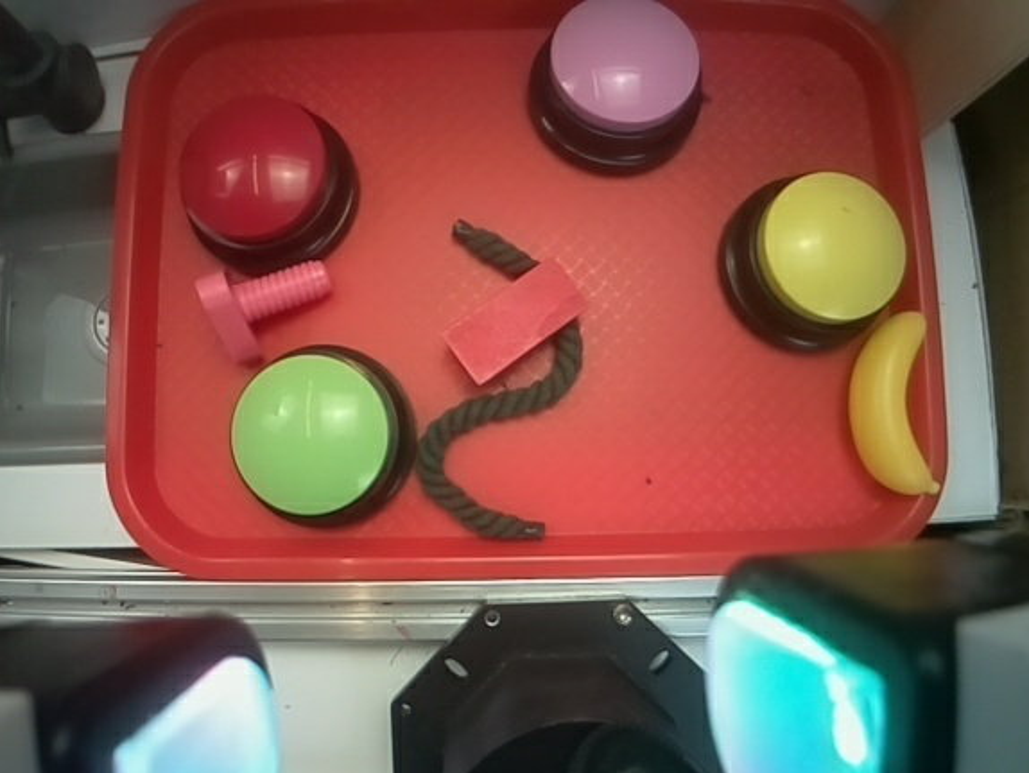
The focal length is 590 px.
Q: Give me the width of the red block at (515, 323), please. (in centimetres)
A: 3.0 centimetres.
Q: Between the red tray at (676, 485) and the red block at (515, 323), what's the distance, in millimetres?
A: 111 millimetres.
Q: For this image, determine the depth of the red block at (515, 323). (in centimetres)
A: 27.0 centimetres.
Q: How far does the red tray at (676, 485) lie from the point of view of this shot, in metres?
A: 0.290 metres.
